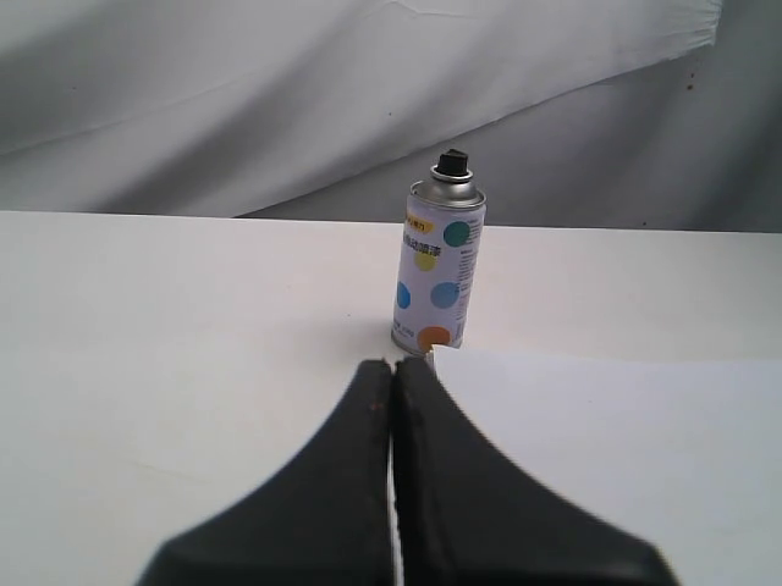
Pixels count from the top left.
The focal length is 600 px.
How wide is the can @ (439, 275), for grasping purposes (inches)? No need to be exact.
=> 2in
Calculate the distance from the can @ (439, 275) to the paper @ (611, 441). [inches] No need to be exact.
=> 6in
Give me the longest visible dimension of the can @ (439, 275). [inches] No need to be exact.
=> 6in
